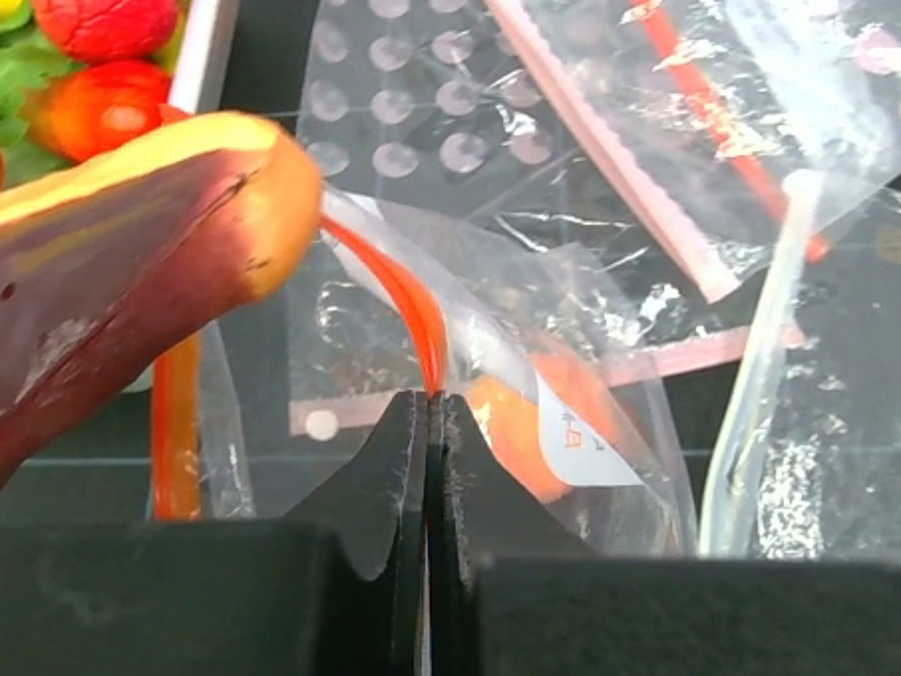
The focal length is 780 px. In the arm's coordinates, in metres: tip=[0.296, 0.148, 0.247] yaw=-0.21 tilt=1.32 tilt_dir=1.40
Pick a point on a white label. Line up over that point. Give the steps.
White label: pixel (830, 108)
Where the gripper would land: (504, 579)
Error right in the picture ≈ 0.178 m
Error up in the picture ≈ 0.230 m
Picture right, in the arm's axes = (cos(yaw), sin(yaw)) = (cos(-0.21), sin(-0.21)) = (0.978, -0.208)
Picture up, in the arm's axes = (-sin(yaw), cos(yaw)) = (0.208, 0.978)
Move = error right * picture right + error up * picture up = 0.178 * (0.978, -0.208) + 0.230 * (0.208, 0.978) = (0.222, 0.188) m
Goal = tip + move = (0.296, 0.148) + (0.222, 0.188) = (0.518, 0.336) m
Length of the move = sqrt(0.222^2 + 0.188^2) = 0.291 m
Lined up before the move (within 0.02 m)? 0.291 >= 0.02, so no
